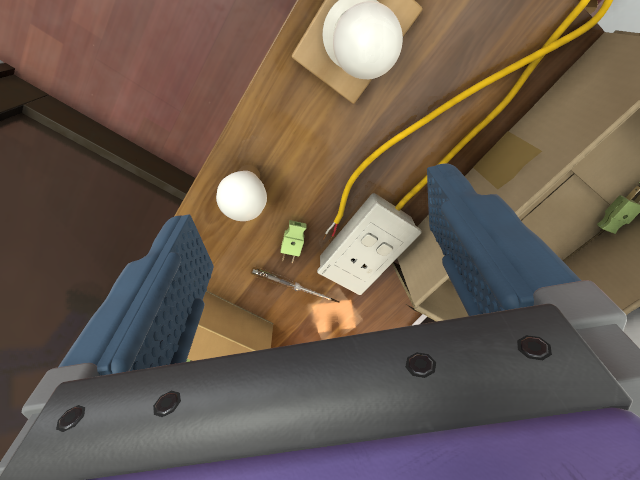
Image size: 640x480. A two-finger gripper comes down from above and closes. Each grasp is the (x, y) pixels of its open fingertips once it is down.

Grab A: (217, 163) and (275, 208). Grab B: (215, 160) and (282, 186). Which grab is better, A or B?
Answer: A

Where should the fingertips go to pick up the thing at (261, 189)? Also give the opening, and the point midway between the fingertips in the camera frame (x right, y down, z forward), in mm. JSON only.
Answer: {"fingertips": [[209, 178], [276, 201]], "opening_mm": 70, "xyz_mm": [-77, -51, 376]}

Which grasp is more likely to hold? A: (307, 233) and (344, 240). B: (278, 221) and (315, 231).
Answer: B

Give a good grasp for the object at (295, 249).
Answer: [[275, 232], [312, 238]]

